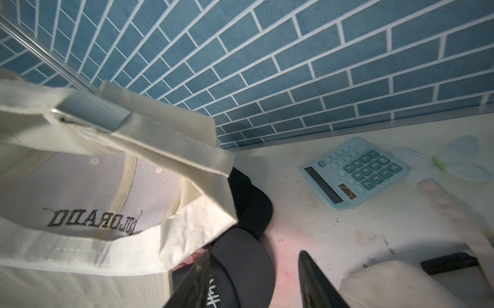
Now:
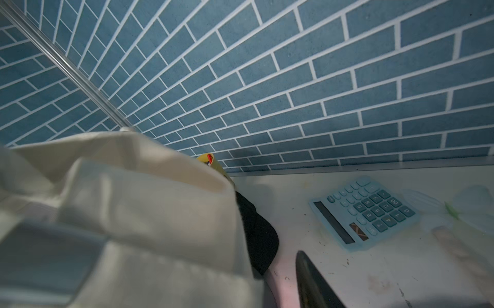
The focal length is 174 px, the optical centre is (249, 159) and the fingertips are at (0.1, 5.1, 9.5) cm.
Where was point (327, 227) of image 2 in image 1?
[318, 191]
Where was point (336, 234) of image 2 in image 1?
[326, 196]
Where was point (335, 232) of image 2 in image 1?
[325, 194]
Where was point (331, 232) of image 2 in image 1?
[321, 195]
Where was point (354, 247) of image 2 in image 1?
[343, 206]
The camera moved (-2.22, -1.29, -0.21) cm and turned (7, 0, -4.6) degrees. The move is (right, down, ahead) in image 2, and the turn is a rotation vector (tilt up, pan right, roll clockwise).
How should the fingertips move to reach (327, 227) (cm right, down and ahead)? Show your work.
Same point in image 1: (318, 191)
Lens distortion: small, but non-square pixels can throw off triangulation
Estimated depth ≈ 31.3 cm
Right of the camera ≈ 14.2 cm
Down from the camera ≈ 11.5 cm
Offset = (right, down, depth) − fingertips = (14.2, 11.5, 31.3) − (0.1, 5.1, 9.5) = (14.1, 6.4, 21.8) cm
Would the fingertips close on that exact spot? no
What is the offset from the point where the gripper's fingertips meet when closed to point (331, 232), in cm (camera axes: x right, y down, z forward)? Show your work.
Same point in image 1: (321, 195)
Lens distortion: small
With the camera's turn undone = (321, 195) rotated by (-7, 0, 4.6) degrees = (319, 224)
Disparity in x = 319 − 331 = -12 px
Pixels from centre = 319 − 249 = 70 px
Depth = (focal length × move right − pixels from centre × move ahead) ÷ disparity = (174 × (-2.22) − 70 × (-0.21)) ÷ (-12) = (-386.28 − (-14.7)) ÷ (-12) = -371.58 ÷ (-12) = 31.0 cm
Right of the camera ≈ 14.6 cm
Down from the camera ≈ 12.1 cm
Offset = (right, down, depth) − fingertips = (14.6, 12.1, 31.0) − (0.1, 5.1, 9.5) = (14.5, 7.0, 21.5) cm
Would the fingertips close on that exact spot? no
